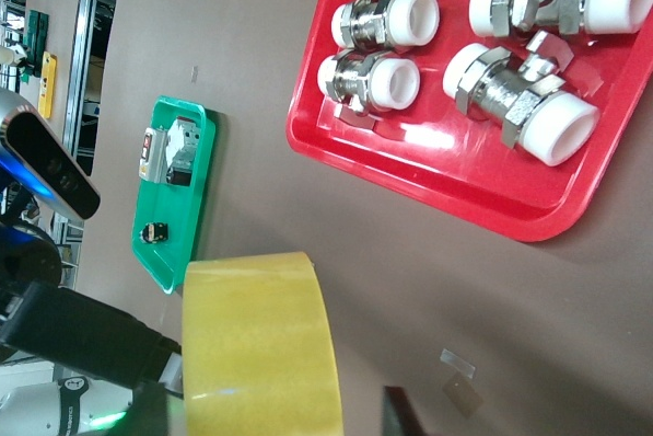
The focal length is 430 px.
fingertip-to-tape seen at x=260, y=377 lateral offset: 0.4 cm left
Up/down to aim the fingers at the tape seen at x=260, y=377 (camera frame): Up
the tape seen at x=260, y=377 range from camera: 13.7 cm
